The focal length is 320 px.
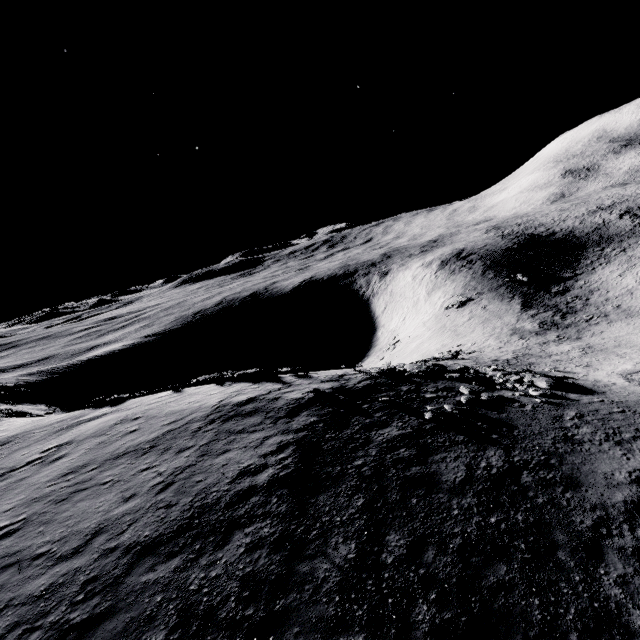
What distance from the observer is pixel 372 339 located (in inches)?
2923

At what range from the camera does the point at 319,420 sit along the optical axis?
1423 cm

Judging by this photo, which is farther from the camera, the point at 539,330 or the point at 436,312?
the point at 436,312

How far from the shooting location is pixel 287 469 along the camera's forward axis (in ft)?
36.4

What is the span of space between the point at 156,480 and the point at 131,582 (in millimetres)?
3738

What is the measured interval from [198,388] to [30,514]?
33.4 ft

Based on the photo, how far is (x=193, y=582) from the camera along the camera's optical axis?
772 cm

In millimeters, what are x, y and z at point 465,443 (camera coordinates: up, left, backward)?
(-4692, -5527, -12156)

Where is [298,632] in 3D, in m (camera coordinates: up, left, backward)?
(-6.37, 0.44, -6.52)

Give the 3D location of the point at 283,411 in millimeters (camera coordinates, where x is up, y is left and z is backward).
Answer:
(-4361, 1739, -15250)

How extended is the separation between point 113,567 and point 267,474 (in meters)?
4.58

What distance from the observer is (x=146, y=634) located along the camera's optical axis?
267 inches

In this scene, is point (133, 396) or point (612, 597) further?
point (133, 396)

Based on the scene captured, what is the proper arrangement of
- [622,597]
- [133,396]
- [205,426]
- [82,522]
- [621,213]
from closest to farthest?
[622,597] < [82,522] < [205,426] < [133,396] < [621,213]

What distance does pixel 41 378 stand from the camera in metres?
57.4

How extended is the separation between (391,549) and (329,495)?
2.37 meters

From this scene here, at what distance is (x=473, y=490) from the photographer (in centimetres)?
973

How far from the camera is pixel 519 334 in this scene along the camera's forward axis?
40219 millimetres

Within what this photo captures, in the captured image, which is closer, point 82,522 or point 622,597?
point 622,597

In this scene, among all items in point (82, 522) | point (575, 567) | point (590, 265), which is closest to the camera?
point (575, 567)

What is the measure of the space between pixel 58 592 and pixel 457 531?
10217mm

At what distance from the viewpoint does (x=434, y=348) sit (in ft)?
158

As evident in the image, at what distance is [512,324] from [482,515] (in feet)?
141
